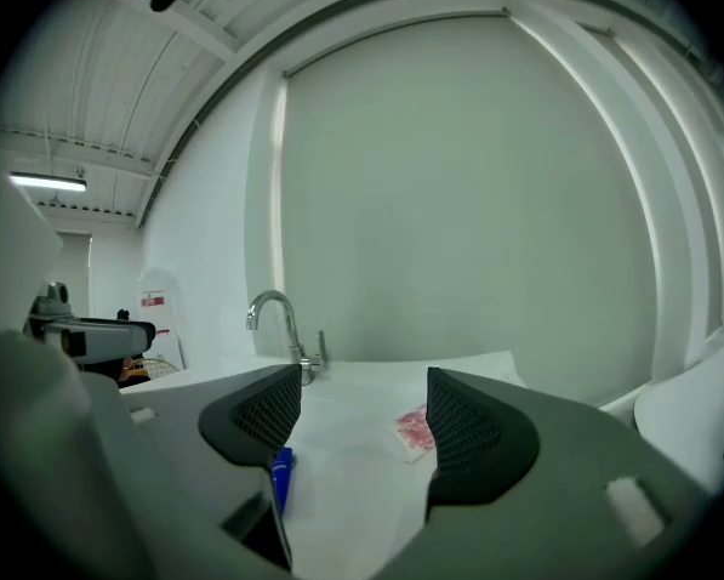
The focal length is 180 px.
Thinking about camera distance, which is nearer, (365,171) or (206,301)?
(365,171)

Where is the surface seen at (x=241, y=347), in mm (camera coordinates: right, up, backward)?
(-467, -229, -633)

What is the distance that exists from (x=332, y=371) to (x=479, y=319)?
1.408 feet

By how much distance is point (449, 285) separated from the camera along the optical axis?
0.494 metres

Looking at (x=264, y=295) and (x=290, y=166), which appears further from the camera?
(x=290, y=166)

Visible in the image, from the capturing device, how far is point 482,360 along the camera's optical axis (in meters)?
0.351

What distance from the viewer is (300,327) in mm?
699

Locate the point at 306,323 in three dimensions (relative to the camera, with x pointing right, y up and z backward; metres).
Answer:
(-0.214, -0.129, -0.687)

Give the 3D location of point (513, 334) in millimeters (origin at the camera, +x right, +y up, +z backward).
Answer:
(428, -130, -427)

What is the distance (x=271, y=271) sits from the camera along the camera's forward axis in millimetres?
699

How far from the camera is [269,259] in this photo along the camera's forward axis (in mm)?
696

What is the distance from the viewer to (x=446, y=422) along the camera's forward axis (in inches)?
2.78

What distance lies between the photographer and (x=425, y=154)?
494mm

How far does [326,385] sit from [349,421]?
124 mm

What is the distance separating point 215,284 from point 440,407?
0.936 m

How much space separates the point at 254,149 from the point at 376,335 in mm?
926

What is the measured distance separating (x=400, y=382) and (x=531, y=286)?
0.443m

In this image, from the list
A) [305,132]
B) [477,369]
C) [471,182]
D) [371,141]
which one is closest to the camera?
[477,369]

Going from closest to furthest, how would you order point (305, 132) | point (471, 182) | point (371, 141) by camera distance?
point (471, 182)
point (371, 141)
point (305, 132)

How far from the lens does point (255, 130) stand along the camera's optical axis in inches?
24.08

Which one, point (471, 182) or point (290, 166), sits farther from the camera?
point (290, 166)

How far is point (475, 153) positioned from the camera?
432 mm

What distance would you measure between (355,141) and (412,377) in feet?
2.643
